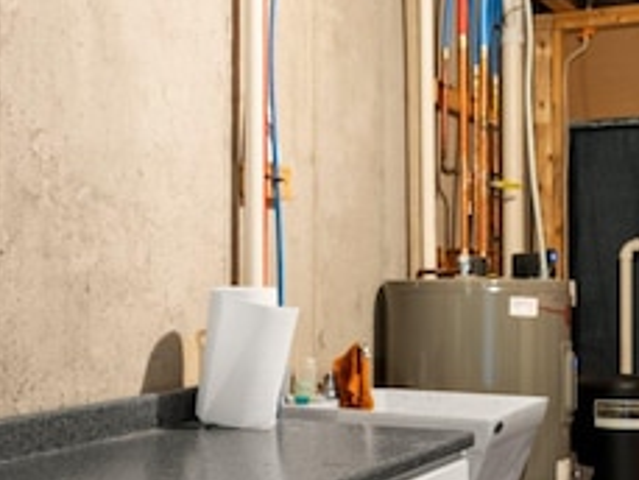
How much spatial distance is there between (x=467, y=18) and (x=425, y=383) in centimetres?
145

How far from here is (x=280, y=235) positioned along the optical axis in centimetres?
309

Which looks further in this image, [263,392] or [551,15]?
[551,15]

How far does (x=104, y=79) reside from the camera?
2.41 metres

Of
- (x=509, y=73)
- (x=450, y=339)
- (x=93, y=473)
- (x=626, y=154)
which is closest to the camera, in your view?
(x=93, y=473)

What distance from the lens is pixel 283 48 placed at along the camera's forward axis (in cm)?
323

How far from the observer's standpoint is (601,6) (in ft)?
19.3

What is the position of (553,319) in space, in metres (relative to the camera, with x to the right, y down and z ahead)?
(0.71, 0.24, 3.69)

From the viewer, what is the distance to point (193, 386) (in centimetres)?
265

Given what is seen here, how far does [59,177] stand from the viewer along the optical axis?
2.25m

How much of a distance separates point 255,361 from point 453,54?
237cm

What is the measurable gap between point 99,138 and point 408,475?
2.98 ft

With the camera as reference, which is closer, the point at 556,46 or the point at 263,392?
the point at 263,392

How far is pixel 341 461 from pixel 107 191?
77cm

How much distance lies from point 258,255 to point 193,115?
375 millimetres

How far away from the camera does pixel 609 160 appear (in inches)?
232

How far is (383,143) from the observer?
3954mm

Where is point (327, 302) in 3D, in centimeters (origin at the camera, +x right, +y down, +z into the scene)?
(2, 19, 349)

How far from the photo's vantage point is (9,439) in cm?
202

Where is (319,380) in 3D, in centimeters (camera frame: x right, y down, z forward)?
(0, 38, 323)

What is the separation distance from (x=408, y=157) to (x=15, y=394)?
2.30m

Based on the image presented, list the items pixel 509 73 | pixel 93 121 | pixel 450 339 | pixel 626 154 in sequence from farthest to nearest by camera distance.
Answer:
pixel 626 154 > pixel 509 73 > pixel 450 339 > pixel 93 121

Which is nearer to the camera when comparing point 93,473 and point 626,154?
point 93,473
